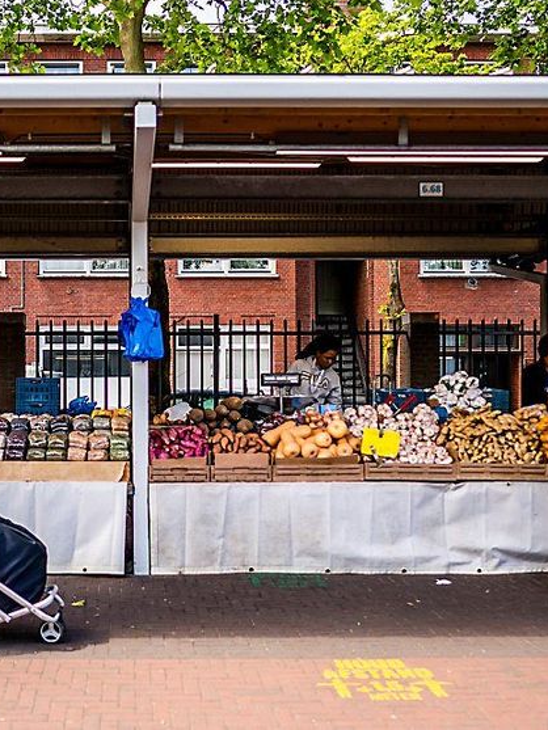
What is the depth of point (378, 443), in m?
8.078
